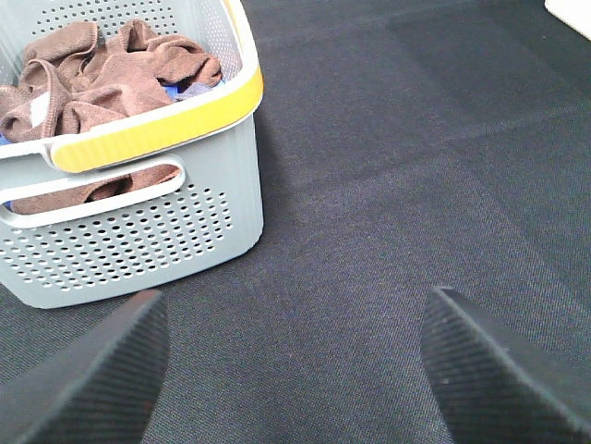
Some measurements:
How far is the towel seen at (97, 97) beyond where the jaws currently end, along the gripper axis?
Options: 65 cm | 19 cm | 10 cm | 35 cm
35 cm
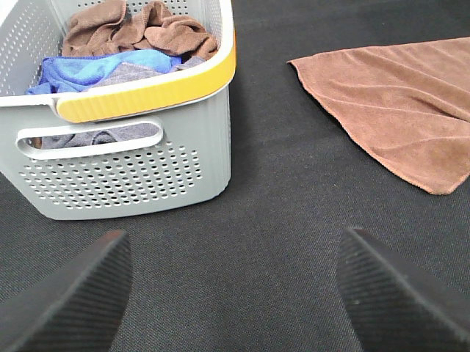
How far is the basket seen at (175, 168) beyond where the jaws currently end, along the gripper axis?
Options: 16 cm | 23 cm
23 cm
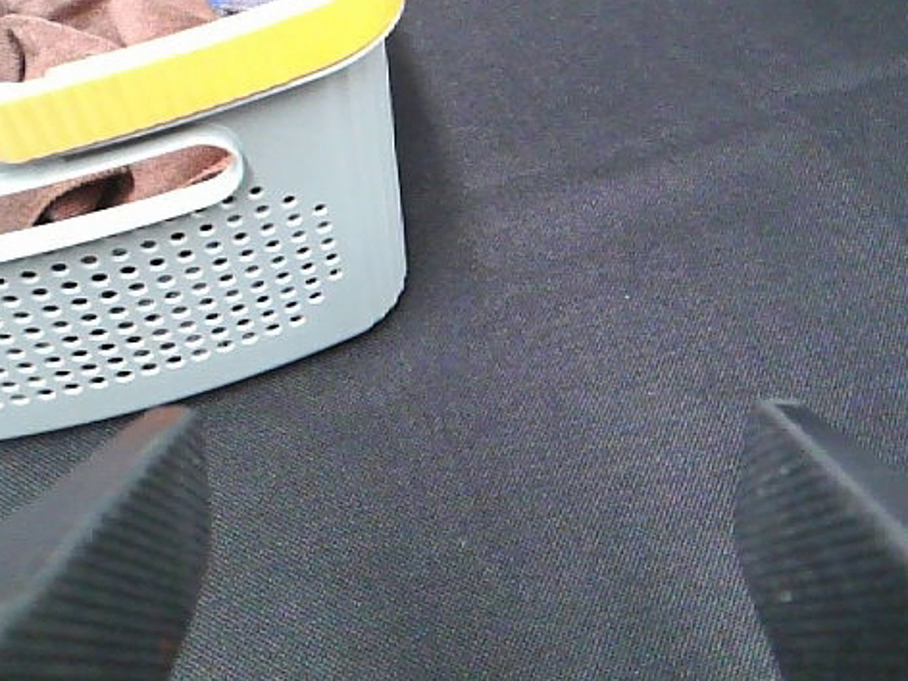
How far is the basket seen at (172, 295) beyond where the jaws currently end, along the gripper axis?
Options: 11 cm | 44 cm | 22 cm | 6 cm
22 cm
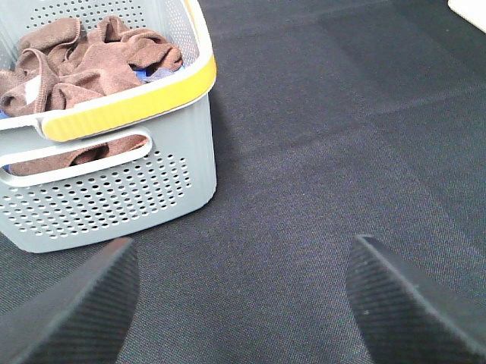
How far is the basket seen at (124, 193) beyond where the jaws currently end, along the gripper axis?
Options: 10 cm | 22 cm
22 cm
